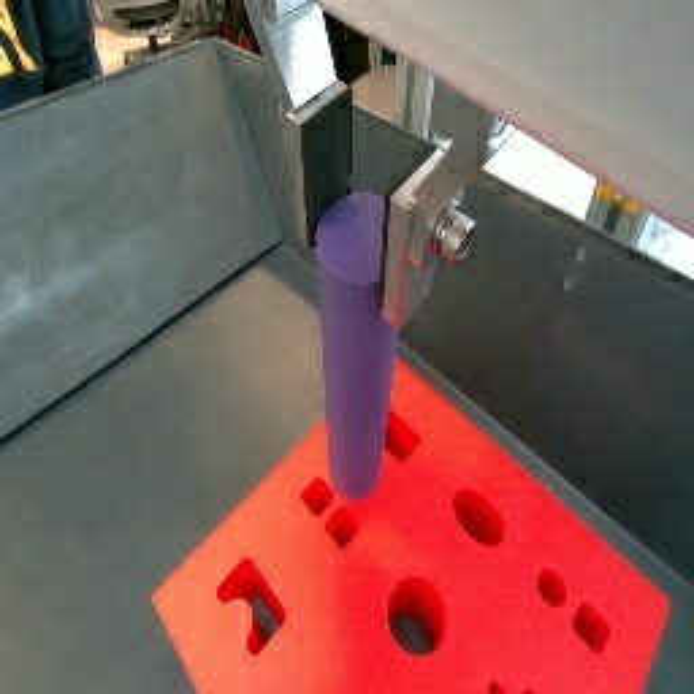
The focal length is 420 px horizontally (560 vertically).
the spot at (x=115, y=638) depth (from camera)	0.30 metres.
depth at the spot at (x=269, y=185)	0.53 metres.
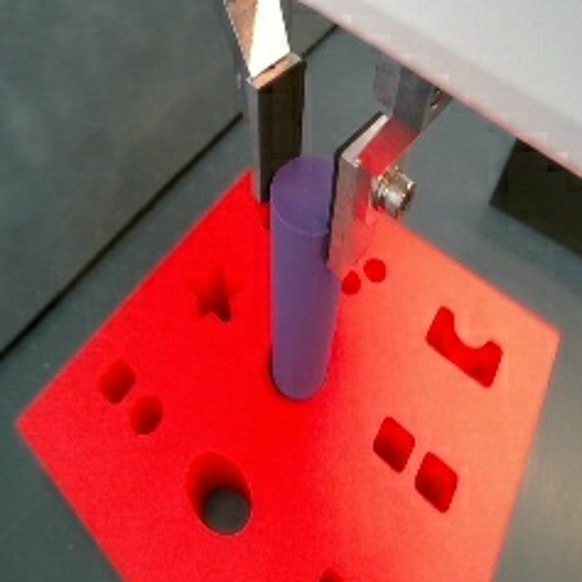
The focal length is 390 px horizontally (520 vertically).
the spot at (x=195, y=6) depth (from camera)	0.37 metres.
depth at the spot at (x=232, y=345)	0.23 metres.
